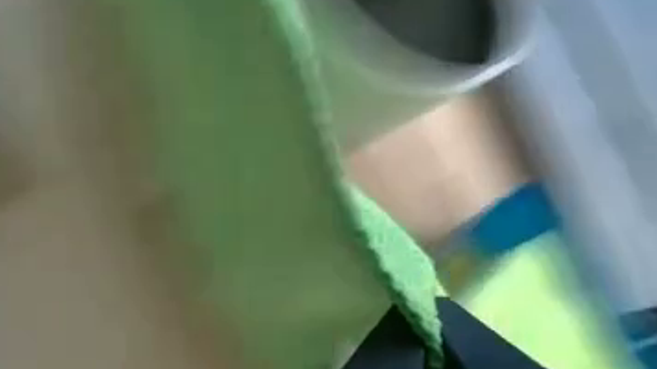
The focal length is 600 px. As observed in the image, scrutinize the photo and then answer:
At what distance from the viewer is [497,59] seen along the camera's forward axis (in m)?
0.309

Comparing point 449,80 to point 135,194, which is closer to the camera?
point 449,80

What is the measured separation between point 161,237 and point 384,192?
15.4 cm

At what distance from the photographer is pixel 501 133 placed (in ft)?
1.575

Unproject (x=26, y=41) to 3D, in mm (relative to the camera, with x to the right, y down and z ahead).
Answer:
(-172, -81, 358)

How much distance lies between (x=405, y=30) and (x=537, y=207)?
0.145 meters

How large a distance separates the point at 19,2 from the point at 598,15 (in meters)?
2.038

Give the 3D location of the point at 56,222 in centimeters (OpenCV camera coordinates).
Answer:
(-14.5, 2.1, 32.9)

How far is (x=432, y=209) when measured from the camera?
1.404 ft

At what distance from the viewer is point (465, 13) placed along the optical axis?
335mm

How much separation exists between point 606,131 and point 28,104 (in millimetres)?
1833

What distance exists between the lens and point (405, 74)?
11.44 inches

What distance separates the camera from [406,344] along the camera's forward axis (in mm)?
82

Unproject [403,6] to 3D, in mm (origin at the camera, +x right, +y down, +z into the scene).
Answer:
(41, -95, 324)

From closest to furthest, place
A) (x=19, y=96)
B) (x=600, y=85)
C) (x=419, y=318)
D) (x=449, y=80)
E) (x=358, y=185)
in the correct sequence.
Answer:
(x=419, y=318)
(x=449, y=80)
(x=19, y=96)
(x=358, y=185)
(x=600, y=85)

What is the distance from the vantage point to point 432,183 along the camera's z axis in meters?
0.436

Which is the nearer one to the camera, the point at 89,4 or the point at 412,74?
the point at 412,74

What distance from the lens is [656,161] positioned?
6.154ft

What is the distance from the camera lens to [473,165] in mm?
457

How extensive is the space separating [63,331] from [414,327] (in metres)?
0.274

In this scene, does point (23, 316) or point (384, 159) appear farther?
point (384, 159)

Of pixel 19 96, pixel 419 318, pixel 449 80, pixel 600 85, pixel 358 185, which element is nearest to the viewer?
pixel 419 318

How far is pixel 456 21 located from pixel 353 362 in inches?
11.30
